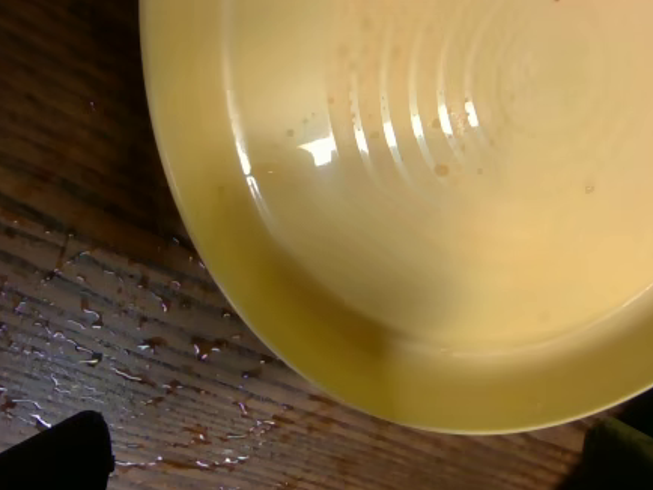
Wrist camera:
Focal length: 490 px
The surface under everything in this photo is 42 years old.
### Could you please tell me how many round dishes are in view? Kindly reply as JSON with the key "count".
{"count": 1}

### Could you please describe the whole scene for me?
A round, shiny yellow dish with a few small spots on it sits on a dark wooden surface, partly out of view. Drops of liquid are scattered over the wood beside it, and dark gripper fingers show at the bottom corners.

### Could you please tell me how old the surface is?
The surface is 42 years old.

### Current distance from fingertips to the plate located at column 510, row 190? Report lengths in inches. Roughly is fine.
about 3 inches

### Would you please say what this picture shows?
The picture shows a glossy yellow dish on a wet, dark wooden surface, seen from above.

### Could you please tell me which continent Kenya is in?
Kenya is in Africa.

